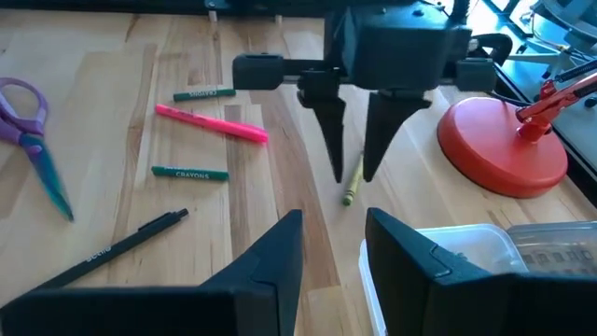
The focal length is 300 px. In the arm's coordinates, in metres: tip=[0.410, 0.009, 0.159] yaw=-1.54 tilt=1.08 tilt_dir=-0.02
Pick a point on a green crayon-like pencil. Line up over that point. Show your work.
Green crayon-like pencil: at (174, 172)
Where the gripper would land: (299, 334)
Gap right in the picture ≈ -0.126 m
Gap up in the picture ≈ 0.138 m
Picture right, in the arm's axes = (cos(yaw), sin(yaw)) = (cos(-1.54), sin(-1.54)) = (0.031, -1.000)
Picture up, in the arm's axes = (-sin(yaw), cos(yaw)) = (1.000, 0.031)
Move = gap right × picture right + gap up × picture up = -0.126 × (0.031, -1.000) + 0.138 × (1.000, 0.031) = (0.134, 0.130) m
Target = tip + move = (0.410, 0.009) + (0.134, 0.130) = (0.544, 0.139) m
Length of the move = √(0.134² + 0.130²) = 0.187 m
Lined up before the move (within 0.02 m)? 0.187 ≥ 0.02, so no
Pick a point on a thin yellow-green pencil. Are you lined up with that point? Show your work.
Thin yellow-green pencil: at (355, 178)
Where the gripper would land: (299, 334)
Gap right in the picture ≈ 0.059 m
Gap up in the picture ≈ 0.150 m
Picture right, in the arm's axes = (cos(yaw), sin(yaw)) = (cos(-1.54), sin(-1.54)) = (0.031, -1.000)
Picture up, in the arm's axes = (-sin(yaw), cos(yaw)) = (1.000, 0.031)
Move = gap right × picture right + gap up × picture up = 0.059 × (0.031, -1.000) + 0.150 × (1.000, 0.031) = (0.152, -0.054) m
Target = tip + move = (0.410, 0.009) + (0.152, -0.054) = (0.562, -0.045) m
Length of the move = √(0.152² + (-0.054)²) = 0.161 m
Lined up (within 0.02 m)? 0.161 ≥ 0.02, so no
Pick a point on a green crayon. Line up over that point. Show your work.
Green crayon: at (210, 93)
Where the gripper would land: (299, 334)
Gap right in the picture ≈ -0.114 m
Gap up in the picture ≈ 0.261 m
Picture right, in the arm's axes = (cos(yaw), sin(yaw)) = (cos(-1.54), sin(-1.54)) = (0.031, -1.000)
Picture up, in the arm's axes = (-sin(yaw), cos(yaw)) = (1.000, 0.031)
Move = gap right × picture right + gap up × picture up = -0.114 × (0.031, -1.000) + 0.261 × (1.000, 0.031) = (0.257, 0.122) m
Target = tip + move = (0.410, 0.009) + (0.257, 0.122) = (0.667, 0.131) m
Length of the move = √(0.257² + 0.122²) = 0.284 m
Lined up before the move (within 0.02 m)? 0.284 ≥ 0.02, so no
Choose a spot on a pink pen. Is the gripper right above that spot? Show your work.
Pink pen: at (245, 131)
Where the gripper would land: (299, 334)
Gap right in the picture ≈ -0.063 m
Gap up in the picture ≈ 0.196 m
Picture right, in the arm's axes = (cos(yaw), sin(yaw)) = (cos(-1.54), sin(-1.54)) = (0.031, -1.000)
Picture up, in the arm's axes = (-sin(yaw), cos(yaw)) = (1.000, 0.031)
Move = gap right × picture right + gap up × picture up = -0.063 × (0.031, -1.000) + 0.196 × (1.000, 0.031) = (0.194, 0.069) m
Target = tip + move = (0.410, 0.009) + (0.194, 0.069) = (0.604, 0.078) m
Length of the move = √(0.194² + 0.069²) = 0.206 m
Lined up (within 0.02 m)? 0.206 ≥ 0.02, so no
